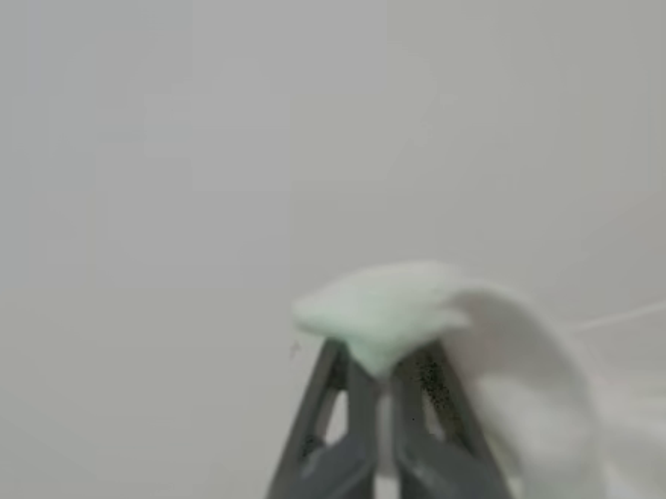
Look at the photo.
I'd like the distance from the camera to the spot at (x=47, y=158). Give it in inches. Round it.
13 in.
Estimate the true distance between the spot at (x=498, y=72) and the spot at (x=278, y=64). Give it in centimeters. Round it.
11 cm.
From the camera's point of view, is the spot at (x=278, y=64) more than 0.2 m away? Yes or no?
Yes.
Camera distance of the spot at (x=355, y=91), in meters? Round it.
0.35 m.
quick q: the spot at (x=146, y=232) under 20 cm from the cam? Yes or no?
No.
